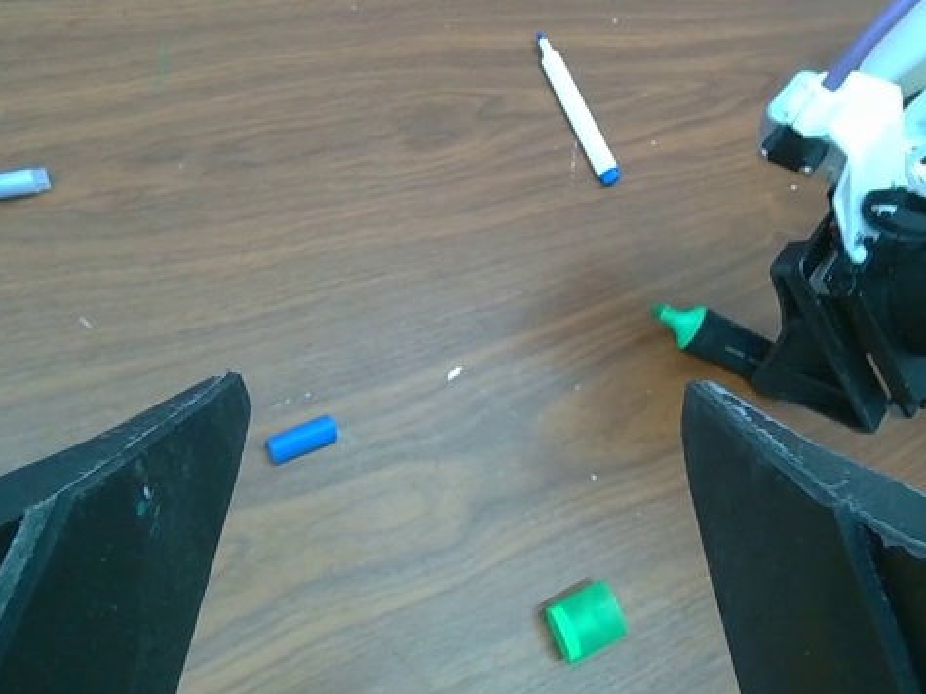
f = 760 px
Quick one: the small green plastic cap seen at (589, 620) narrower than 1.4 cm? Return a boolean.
False
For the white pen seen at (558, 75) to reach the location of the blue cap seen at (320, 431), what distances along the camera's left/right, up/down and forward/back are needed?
Left 11.8 cm, down 19.6 cm, back 13.1 cm
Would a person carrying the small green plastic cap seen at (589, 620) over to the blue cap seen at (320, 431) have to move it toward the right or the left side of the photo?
Left
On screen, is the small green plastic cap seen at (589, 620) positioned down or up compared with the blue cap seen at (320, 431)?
Down
